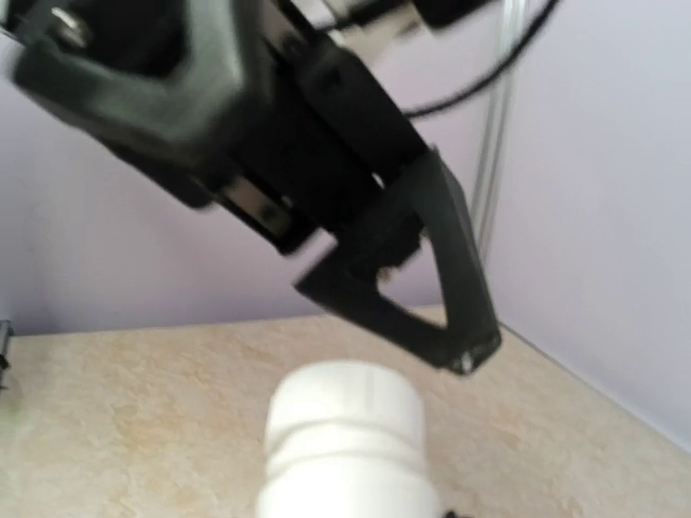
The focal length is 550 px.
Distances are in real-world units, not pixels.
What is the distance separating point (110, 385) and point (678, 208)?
0.70 meters

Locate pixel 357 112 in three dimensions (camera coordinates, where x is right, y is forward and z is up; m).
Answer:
(0.005, 0.165, 0.045)

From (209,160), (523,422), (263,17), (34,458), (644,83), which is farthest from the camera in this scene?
(644,83)

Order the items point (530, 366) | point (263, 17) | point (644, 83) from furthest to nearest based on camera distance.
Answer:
point (530, 366), point (644, 83), point (263, 17)

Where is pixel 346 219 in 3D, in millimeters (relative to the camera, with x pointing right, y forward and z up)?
(2, 196, 14)

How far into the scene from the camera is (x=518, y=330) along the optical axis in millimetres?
884

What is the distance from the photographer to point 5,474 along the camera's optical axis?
1.363 ft

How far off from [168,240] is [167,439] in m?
0.31

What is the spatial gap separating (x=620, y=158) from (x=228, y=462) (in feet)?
2.01

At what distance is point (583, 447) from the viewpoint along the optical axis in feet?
1.84

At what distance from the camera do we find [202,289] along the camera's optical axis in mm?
776

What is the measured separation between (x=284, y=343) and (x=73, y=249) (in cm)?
30.4

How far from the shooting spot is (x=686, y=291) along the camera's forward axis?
607 mm

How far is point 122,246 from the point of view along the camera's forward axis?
70.4 cm

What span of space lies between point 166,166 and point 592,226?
0.72 metres

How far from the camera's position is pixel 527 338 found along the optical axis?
865 millimetres

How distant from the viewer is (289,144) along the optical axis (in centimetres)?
17.0

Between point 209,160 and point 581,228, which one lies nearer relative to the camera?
point 209,160

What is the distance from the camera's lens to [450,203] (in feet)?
0.55

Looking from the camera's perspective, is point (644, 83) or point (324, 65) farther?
point (644, 83)

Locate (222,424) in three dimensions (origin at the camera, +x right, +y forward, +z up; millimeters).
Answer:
(-118, 538, -167)

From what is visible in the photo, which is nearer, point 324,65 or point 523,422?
point 324,65

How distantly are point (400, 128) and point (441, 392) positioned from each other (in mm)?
526
